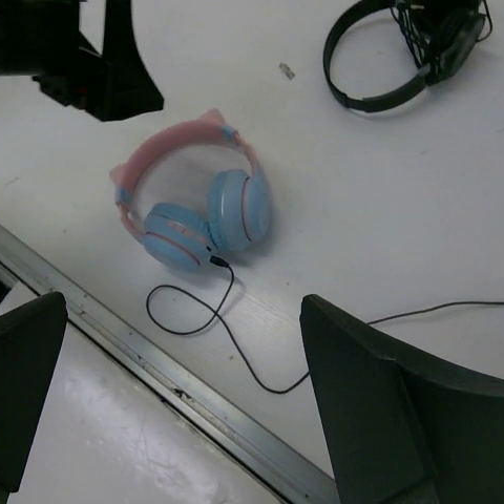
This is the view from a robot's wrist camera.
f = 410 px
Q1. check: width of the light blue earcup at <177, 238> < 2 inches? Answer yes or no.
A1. no

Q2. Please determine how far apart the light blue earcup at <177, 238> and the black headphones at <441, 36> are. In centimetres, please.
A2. 34.8 centimetres

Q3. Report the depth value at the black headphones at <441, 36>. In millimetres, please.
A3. 427 millimetres

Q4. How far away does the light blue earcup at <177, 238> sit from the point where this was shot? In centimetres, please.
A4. 42.4 centimetres

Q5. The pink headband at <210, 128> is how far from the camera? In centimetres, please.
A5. 52.0 centimetres

